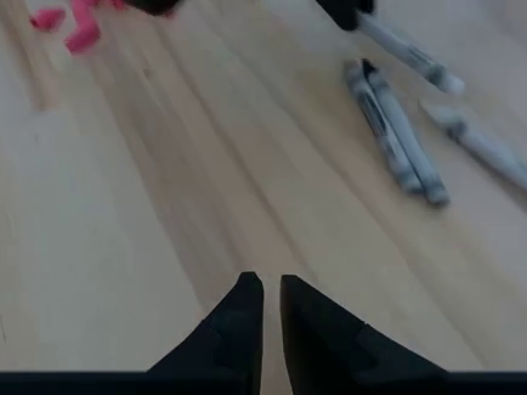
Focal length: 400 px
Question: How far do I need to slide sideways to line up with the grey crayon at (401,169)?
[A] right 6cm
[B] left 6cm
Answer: [A]

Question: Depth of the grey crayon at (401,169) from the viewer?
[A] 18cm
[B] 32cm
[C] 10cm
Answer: [A]

